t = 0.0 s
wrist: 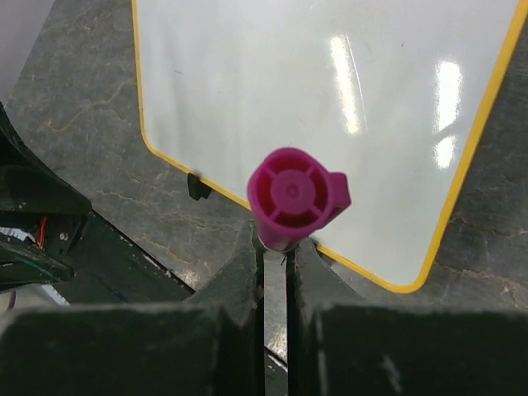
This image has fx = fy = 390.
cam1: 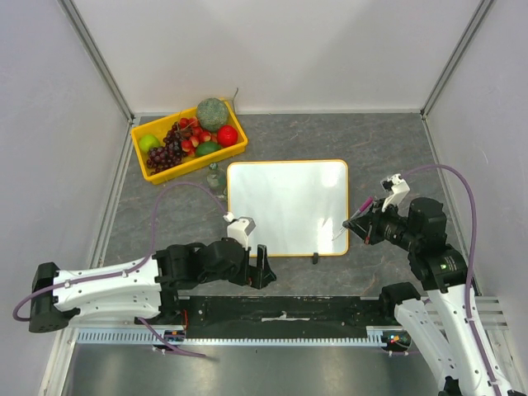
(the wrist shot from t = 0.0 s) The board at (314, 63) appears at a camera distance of 27 cm.
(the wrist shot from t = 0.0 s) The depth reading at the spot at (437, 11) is 21 cm.
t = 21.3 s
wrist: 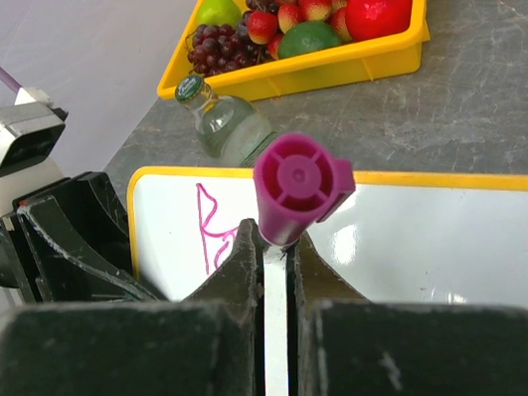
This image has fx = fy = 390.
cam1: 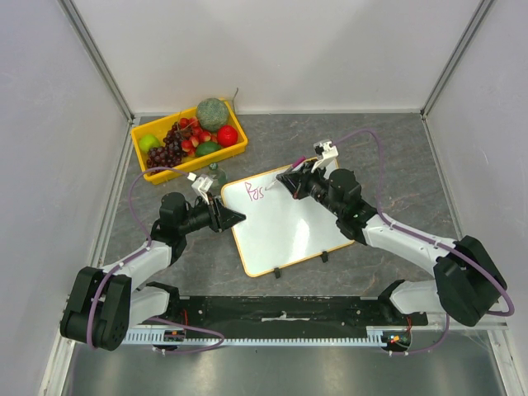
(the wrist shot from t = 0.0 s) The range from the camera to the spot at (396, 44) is 23 cm.
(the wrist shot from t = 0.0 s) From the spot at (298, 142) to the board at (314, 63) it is 6 cm.
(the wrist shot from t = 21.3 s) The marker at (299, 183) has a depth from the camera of 6 cm.
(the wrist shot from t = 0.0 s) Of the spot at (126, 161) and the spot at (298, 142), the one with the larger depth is the spot at (126, 161).
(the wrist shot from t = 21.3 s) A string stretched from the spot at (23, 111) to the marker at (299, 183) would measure 25 cm.
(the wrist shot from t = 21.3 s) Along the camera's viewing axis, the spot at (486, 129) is 34 cm out.
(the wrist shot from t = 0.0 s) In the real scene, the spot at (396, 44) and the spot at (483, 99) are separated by 6 cm, point to point.
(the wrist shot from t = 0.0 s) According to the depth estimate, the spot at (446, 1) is 20 cm from the camera.
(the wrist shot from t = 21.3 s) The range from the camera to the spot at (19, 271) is 27 cm.
